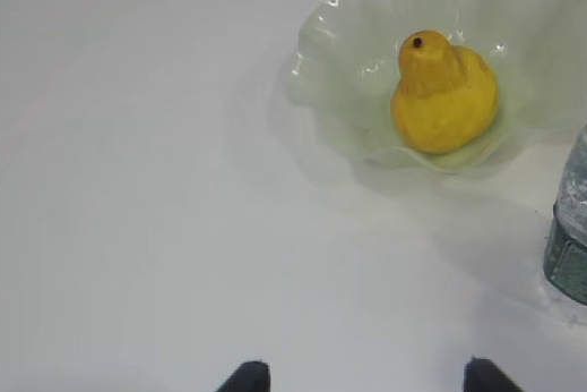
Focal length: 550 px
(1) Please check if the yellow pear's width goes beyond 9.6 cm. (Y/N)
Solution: N
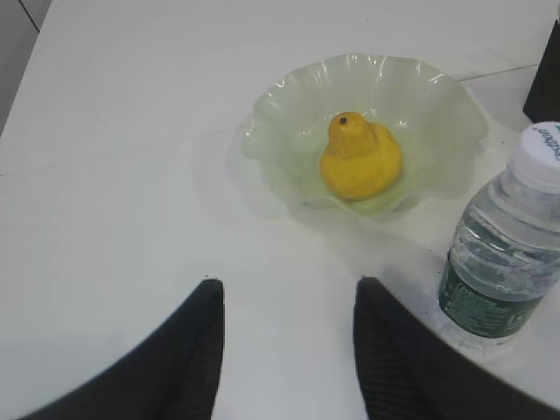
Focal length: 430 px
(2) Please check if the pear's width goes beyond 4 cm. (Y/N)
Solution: Y
